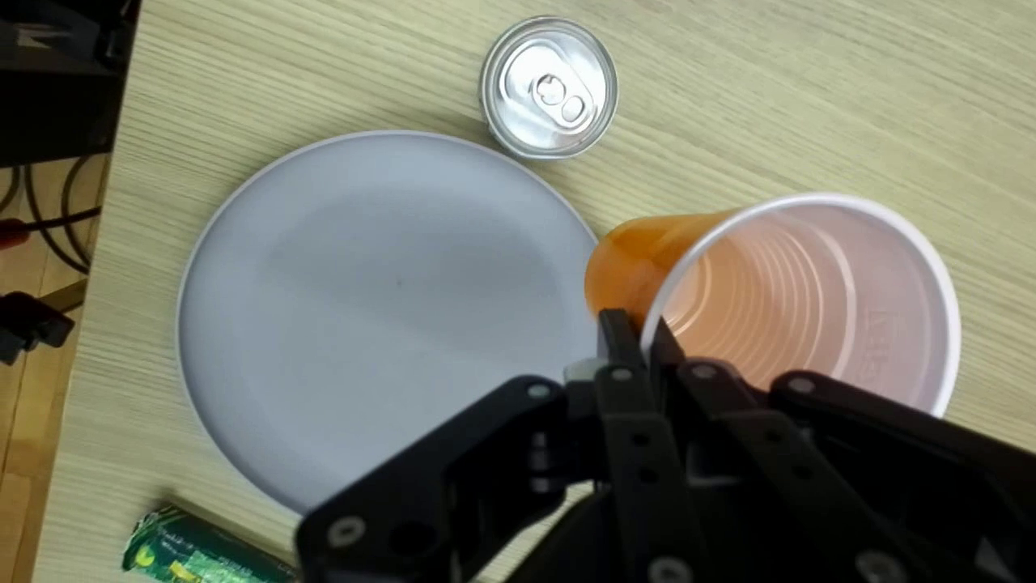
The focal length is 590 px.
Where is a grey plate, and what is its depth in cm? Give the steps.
Position in the image: (383, 288)
Edge pixels: (187, 390), (559, 195)
Size in pixels = √((559 − 187)² + (390 − 195)²) = 420 px
True size ≈ 24.8 cm
Depth = focal length × true size / size in pixels = 590 × 24.8 / 420 = 34.8 cm
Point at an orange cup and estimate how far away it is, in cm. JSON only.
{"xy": [796, 282], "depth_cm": 20.9}
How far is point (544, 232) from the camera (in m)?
0.348
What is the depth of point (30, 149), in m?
0.475
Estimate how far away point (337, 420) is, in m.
0.377
